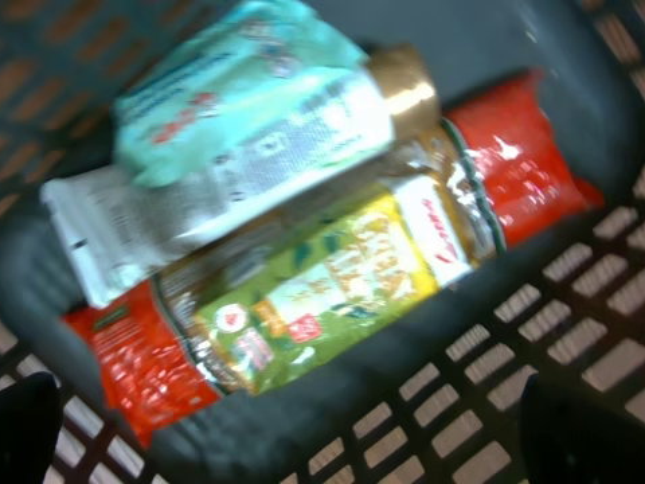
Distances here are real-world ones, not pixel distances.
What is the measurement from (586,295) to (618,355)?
0.043 meters

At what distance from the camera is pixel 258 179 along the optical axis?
0.219 meters

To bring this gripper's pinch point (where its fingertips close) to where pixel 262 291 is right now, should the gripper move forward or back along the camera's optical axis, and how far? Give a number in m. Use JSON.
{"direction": "forward", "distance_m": 0.110}

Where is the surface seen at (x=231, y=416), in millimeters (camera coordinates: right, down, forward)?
(-60, 114, 281)

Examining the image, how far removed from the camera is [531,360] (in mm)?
226

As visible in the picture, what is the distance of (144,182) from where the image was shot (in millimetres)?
221

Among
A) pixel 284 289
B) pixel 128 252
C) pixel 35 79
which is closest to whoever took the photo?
pixel 35 79

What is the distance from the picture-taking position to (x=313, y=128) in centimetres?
21.6

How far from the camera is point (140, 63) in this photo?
0.692 ft

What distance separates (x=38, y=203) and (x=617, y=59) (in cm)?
33.2

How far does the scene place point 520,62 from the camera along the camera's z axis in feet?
0.864

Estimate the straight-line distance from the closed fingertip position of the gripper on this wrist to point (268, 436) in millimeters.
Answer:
215

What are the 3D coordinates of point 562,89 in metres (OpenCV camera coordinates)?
(0.140, -0.089, 0.268)

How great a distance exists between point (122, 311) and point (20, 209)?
0.271 ft

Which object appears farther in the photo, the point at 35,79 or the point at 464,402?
the point at 464,402

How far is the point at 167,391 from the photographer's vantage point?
24.0 cm

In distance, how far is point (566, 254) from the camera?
10.46 inches

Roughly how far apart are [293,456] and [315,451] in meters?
0.017

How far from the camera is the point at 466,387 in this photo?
0.781ft

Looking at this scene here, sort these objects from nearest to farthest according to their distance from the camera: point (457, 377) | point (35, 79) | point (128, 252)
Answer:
point (35, 79), point (128, 252), point (457, 377)

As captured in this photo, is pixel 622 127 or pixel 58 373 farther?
pixel 622 127

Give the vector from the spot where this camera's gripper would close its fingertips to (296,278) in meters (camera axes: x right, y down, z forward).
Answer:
(-0.003, -0.017, 0.110)

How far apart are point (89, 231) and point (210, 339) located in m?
0.094

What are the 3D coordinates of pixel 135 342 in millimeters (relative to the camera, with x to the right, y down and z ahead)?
(-104, 55, 232)

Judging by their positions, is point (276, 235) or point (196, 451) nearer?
point (276, 235)

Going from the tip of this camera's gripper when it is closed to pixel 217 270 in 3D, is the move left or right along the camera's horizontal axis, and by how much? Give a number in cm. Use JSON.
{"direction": "left", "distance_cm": 4.6}

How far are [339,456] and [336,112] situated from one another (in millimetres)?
195
